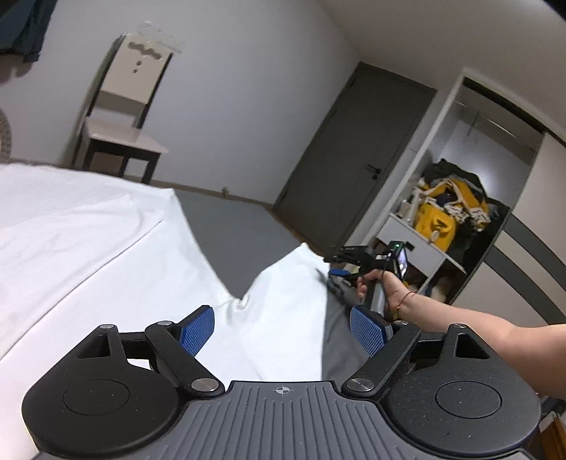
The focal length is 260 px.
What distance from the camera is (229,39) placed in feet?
4.536

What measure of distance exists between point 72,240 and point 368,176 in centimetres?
241.3

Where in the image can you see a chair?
[123, 124]

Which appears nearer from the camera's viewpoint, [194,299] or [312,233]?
[194,299]

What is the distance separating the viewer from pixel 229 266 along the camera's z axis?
453 millimetres

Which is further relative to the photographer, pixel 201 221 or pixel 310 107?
pixel 310 107

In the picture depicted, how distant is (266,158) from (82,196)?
219.3 cm

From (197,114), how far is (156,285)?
1715mm

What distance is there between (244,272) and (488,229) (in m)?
1.861

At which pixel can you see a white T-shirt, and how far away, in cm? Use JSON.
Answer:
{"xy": [88, 247], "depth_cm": 28.4}

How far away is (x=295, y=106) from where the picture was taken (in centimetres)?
221.7

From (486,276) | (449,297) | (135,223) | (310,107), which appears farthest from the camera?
(310,107)

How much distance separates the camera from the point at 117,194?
0.433 m

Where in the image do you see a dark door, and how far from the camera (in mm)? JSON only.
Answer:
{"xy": [353, 159], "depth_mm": 2406}

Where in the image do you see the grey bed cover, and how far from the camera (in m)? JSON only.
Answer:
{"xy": [240, 230], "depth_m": 0.626}

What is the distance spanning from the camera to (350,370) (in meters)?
0.373

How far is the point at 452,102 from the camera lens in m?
1.427

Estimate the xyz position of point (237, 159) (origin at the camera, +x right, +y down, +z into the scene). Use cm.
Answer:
(-36.3, -74.4, 217.7)

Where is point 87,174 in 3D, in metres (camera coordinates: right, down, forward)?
(-0.390, -0.146, 0.423)

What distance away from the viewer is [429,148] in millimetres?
1612

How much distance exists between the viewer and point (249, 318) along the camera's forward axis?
0.360m
